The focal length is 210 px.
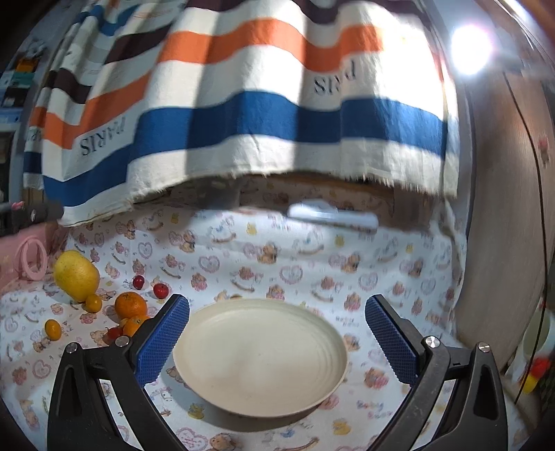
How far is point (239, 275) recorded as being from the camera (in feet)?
1.10

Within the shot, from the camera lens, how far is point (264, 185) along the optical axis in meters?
0.43

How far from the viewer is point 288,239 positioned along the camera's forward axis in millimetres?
313

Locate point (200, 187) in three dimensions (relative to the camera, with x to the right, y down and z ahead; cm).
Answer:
(-13.1, -7.9, 34.1)

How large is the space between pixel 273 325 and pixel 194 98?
340mm

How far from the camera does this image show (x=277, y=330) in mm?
261

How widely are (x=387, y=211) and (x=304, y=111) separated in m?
0.26

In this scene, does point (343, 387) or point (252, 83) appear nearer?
point (343, 387)

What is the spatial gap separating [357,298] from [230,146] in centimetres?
30.3

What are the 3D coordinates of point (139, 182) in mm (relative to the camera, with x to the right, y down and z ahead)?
(-175, -66, 223)

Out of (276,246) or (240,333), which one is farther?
(276,246)

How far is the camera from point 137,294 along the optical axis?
0.811 ft

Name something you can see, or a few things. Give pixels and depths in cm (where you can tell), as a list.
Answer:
- bright lamp [470, 49]
- cream plate [260, 357]: 21.4 cm
- pomelo [76, 275]
- orange [131, 304]: 22.5 cm
- wooden panel [503, 226]

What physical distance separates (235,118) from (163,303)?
29.4 centimetres

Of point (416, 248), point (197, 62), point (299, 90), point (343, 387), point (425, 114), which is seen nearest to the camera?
point (343, 387)

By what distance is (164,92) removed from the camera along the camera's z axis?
20.6 cm

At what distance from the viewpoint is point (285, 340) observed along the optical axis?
24.7 centimetres

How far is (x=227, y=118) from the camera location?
24.1 cm
